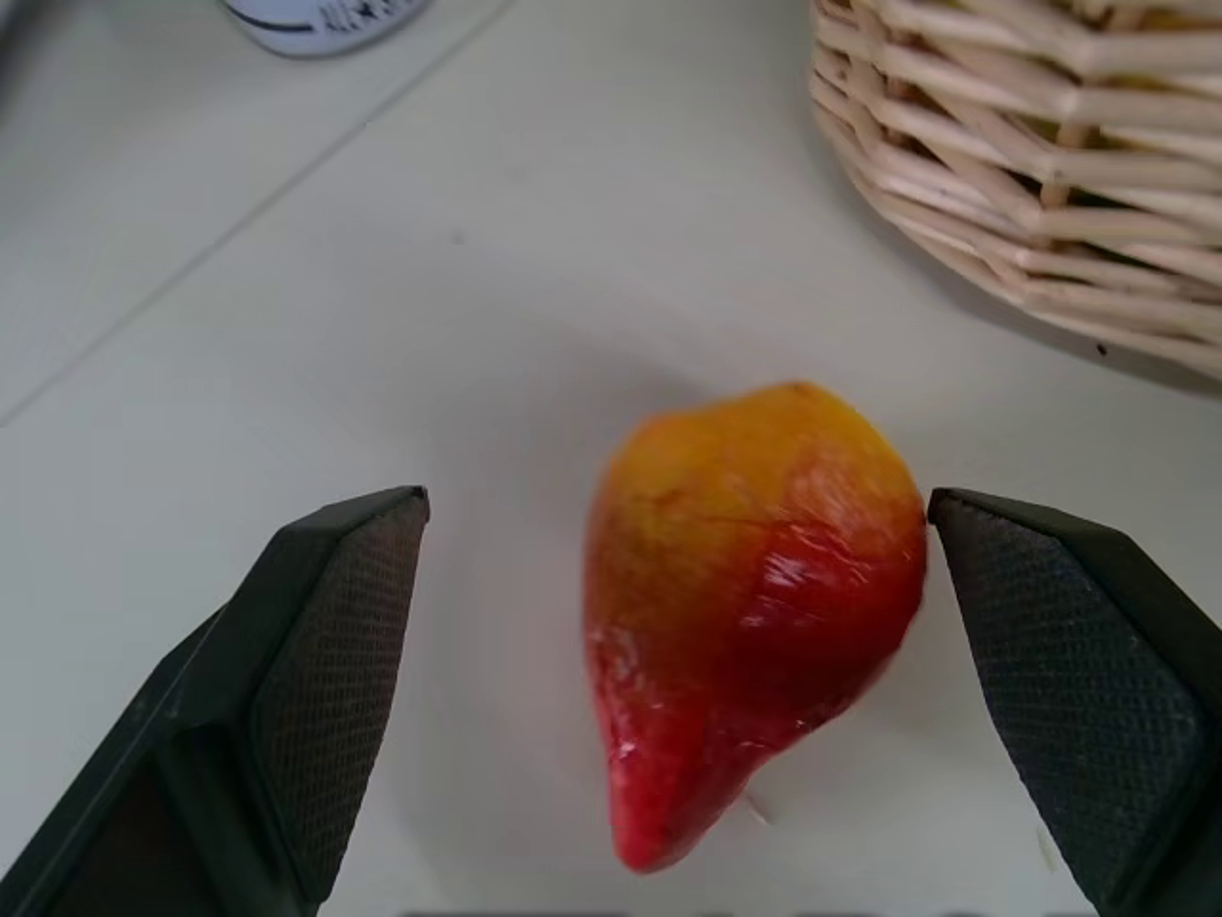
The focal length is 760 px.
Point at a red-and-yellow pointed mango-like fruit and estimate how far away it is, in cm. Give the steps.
Pixel: (743, 600)
Opposite edges: (584, 647), (920, 597)
Apparent size = √((920 - 584)² + (647 - 597)²) = 340 px
Real size ≈ 4.2 cm
Distance from the camera = focal length · real size / apparent size = 760 · 4.2 / 340 = 9.4 cm
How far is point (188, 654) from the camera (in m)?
0.06
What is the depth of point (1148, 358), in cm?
13.7
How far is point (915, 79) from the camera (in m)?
0.12
